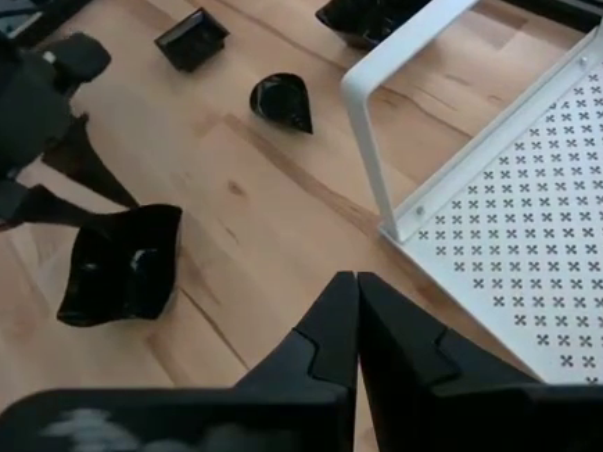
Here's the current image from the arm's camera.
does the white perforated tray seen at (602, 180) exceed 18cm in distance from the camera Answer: Yes
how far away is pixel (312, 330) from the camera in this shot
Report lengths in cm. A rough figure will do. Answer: Pixel (312, 330) sits about 7cm away.
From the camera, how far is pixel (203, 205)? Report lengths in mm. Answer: Approximately 372mm.
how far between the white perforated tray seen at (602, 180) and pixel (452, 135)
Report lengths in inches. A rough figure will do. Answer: It comes to 4in.
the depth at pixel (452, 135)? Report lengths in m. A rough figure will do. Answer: I'd estimate 0.33m.
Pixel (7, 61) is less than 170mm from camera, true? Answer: No
